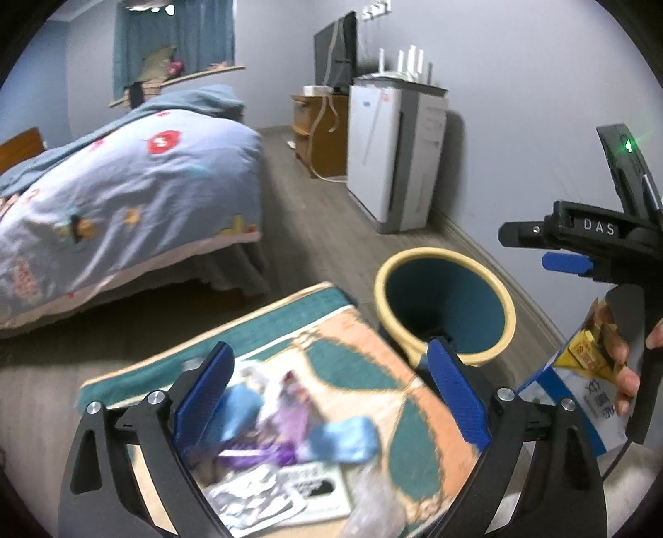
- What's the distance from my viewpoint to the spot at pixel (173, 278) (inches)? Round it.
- 21 inches
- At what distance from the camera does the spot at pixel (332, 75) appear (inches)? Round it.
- 41 inches
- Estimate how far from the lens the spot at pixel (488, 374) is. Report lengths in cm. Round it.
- 54 centimeters
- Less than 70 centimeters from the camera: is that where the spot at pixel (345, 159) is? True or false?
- False
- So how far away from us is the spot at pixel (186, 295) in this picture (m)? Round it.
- 0.73 meters
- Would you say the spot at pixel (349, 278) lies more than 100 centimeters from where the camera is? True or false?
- False
